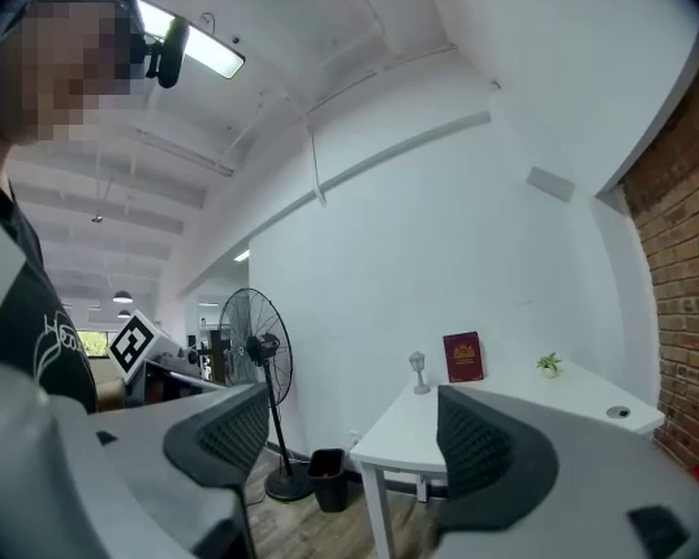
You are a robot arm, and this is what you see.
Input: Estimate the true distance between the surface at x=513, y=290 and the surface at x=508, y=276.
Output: 7.0cm
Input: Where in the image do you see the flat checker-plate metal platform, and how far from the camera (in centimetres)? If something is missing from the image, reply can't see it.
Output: can't see it
